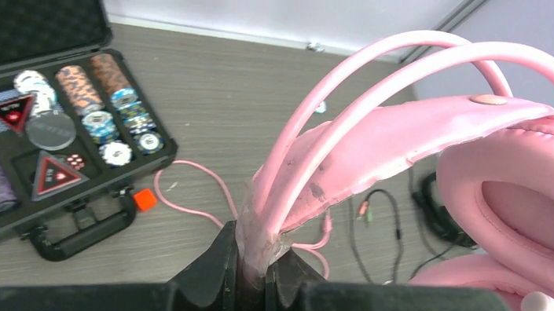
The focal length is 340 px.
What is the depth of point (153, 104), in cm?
60.0
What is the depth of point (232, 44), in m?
0.720
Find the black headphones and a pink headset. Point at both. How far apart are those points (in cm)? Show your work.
Black headphones: at (440, 221), depth ≈ 72.7 cm
Pink headset: at (544, 133), depth ≈ 12.9 cm
Offset in the image plane ≈ 30.0 cm
Depth offset = 72.7 - 12.9 = 59.8 cm
Straight-line distance = sqrt(offset in the image plane^2 + depth offset^2) = sqrt(30.0^2 + 59.8^2) = 66.9 cm
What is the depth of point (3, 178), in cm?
41.7
